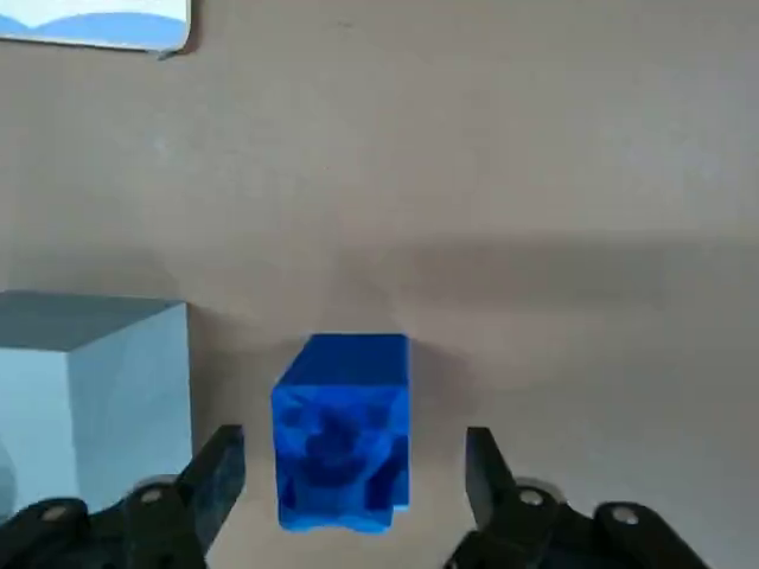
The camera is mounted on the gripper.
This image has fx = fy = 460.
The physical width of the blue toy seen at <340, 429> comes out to 4 centimetres.
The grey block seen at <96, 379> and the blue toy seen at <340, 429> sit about 8 centimetres from each other.
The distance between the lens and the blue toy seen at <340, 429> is 14 centimetres.
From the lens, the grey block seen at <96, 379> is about 15 centimetres away.
